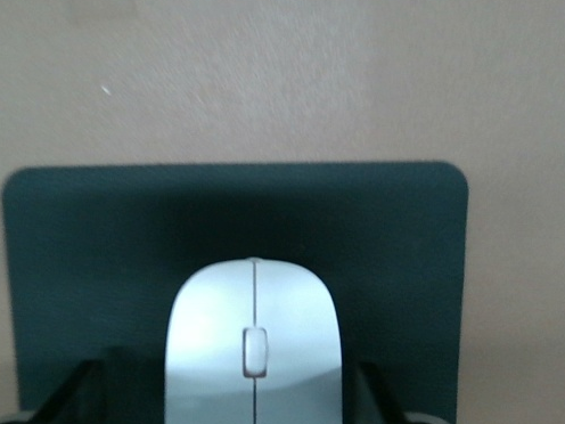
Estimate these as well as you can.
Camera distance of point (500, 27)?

It's 6.0 inches away.

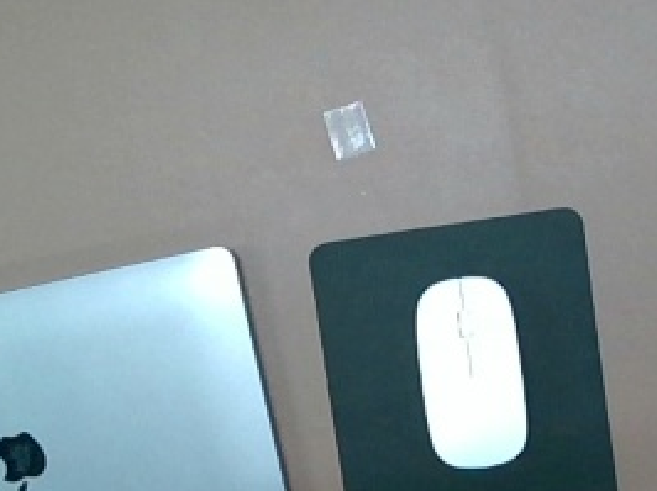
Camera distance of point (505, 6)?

It's 22.1 inches away.

